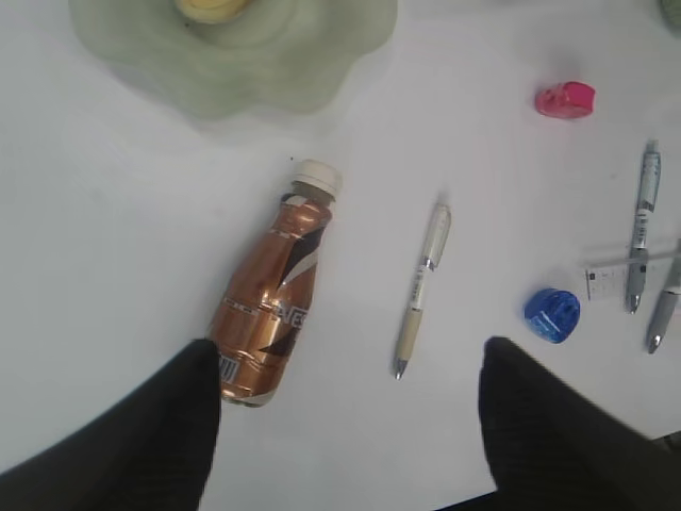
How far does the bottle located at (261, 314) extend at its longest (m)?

0.163 m

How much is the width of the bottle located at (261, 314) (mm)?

52 mm

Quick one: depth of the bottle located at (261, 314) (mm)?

328 mm

